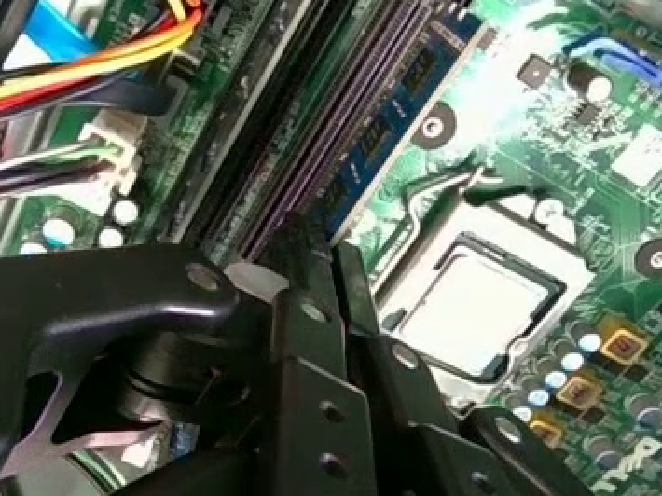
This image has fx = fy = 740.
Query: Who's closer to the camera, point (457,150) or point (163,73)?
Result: Point (163,73)
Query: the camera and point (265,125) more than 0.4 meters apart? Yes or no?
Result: No
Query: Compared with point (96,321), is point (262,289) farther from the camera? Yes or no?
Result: Yes
